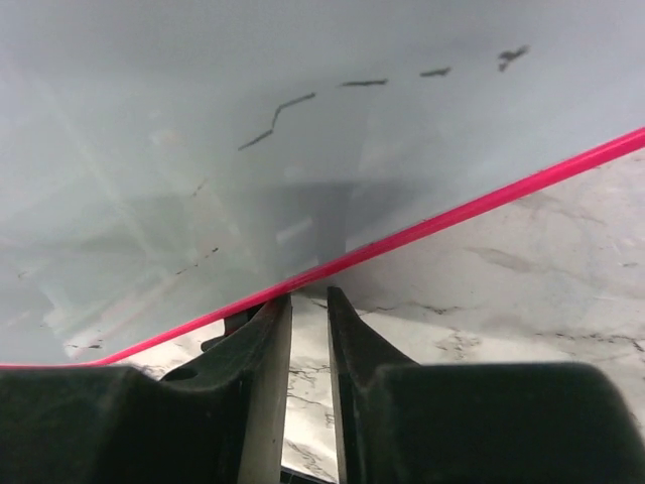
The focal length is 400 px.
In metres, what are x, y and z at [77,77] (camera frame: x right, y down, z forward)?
(-0.087, -0.058, 0.137)

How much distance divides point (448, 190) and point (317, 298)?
6.8 cm

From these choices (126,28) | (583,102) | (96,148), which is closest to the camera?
(583,102)

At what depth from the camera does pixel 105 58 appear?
0.130 metres

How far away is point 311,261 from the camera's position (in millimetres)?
145

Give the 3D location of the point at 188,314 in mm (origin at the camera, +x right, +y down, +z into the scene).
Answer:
(-61, 31, 177)

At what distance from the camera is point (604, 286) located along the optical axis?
0.115m

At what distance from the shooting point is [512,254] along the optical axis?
0.389 feet

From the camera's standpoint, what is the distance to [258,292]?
158 millimetres

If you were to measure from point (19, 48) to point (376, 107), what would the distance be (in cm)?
12.7

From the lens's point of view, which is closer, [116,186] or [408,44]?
[408,44]

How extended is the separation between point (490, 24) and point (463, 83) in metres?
0.014

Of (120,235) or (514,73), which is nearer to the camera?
(514,73)

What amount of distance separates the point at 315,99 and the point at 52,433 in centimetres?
10.4

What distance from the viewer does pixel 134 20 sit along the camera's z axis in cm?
12.1

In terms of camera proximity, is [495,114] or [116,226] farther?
[116,226]

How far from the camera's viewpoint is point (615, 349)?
125mm

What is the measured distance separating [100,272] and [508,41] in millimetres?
179

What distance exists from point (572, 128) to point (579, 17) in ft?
0.081

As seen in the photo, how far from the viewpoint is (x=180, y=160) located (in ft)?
0.462

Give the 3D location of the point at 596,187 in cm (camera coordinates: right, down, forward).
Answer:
(7.0, -1.5, 10.1)

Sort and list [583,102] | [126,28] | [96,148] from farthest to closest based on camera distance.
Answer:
[96,148], [126,28], [583,102]

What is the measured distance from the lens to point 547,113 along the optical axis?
9.8 cm
